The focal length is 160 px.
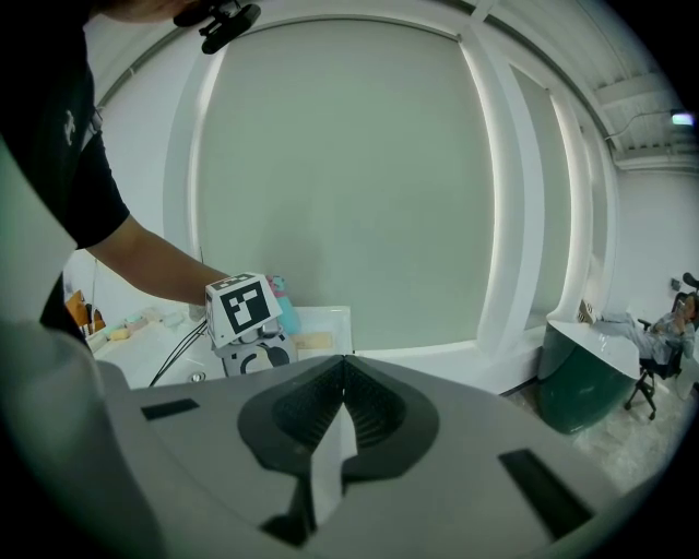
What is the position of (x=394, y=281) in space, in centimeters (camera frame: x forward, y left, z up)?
(72.6, -20.0, -1.7)

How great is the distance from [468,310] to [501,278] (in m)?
0.244

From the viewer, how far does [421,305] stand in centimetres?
76.3

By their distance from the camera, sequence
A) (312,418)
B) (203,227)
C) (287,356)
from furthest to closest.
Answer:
(203,227) → (287,356) → (312,418)

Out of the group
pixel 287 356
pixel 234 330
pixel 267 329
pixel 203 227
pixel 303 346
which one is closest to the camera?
pixel 234 330

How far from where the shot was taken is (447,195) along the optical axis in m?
0.632

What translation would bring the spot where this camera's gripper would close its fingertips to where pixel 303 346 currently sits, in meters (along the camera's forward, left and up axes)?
(0.296, 0.116, -0.127)

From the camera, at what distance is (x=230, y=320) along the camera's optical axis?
15.0 cm

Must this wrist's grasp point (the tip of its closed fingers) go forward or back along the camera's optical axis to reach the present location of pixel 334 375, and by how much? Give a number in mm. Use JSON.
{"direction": "back", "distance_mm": 20}

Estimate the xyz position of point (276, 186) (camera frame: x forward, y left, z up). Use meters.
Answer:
(0.604, 0.306, 0.381)

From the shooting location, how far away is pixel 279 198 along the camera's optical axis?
61.8cm

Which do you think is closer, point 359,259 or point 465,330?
point 359,259

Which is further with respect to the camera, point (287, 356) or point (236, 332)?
point (287, 356)

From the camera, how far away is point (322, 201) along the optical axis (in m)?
0.630

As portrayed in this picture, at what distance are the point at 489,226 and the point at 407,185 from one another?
0.481m

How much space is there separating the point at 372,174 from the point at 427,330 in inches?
31.22

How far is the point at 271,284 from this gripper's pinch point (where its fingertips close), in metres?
0.341

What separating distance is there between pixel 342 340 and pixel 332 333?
3.9 cm

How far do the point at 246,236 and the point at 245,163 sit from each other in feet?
1.084

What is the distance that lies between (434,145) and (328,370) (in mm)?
888

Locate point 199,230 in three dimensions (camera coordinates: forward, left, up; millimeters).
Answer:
(633, 747, 231)

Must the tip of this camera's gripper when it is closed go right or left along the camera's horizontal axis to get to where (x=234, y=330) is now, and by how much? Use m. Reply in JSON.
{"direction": "left", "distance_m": 0.118}

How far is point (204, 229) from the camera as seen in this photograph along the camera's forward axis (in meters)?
0.634

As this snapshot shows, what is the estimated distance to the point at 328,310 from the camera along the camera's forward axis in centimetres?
53.6

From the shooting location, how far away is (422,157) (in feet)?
1.927

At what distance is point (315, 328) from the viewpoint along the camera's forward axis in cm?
47.2

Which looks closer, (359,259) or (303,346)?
(303,346)
